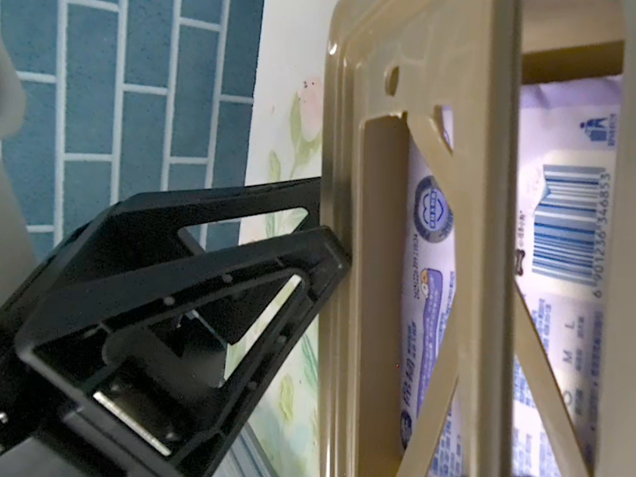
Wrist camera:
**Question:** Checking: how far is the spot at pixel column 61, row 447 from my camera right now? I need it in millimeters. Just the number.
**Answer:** 179

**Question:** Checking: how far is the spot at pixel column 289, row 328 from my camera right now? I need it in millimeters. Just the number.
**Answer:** 185

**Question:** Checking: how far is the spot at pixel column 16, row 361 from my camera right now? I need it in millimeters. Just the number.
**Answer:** 180

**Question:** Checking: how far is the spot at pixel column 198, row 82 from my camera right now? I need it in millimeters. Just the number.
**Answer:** 560

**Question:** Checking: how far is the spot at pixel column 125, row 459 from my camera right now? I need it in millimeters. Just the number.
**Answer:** 180

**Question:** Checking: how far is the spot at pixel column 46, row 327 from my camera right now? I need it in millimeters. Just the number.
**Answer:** 172

